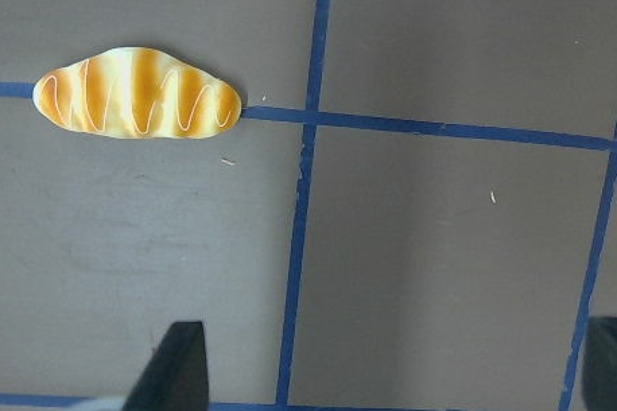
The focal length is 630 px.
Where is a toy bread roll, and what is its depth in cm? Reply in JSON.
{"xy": [138, 95], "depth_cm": 41.2}
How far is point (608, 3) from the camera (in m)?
0.462
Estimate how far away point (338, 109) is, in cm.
46.2
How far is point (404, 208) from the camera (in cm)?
48.2
